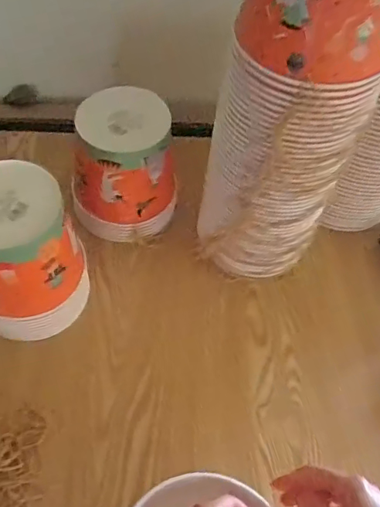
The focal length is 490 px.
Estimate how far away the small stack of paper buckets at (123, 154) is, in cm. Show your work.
Edges: (123, 86), (123, 242)
Actual span ≈ 22.5 cm
Span in the image = 242 - 86 = 156 px
Depth = focal length × actual span / span in the image = 490 × 22.5 / 156 = 70.7 cm
